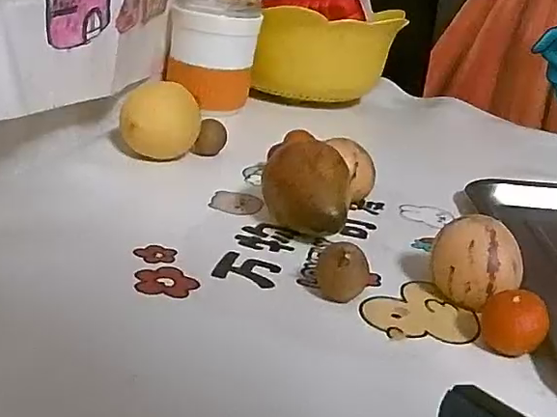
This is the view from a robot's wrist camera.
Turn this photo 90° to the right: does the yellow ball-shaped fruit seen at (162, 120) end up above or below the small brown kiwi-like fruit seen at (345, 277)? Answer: above
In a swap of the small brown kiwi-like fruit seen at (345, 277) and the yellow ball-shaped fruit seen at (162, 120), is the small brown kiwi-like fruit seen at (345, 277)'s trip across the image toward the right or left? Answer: left
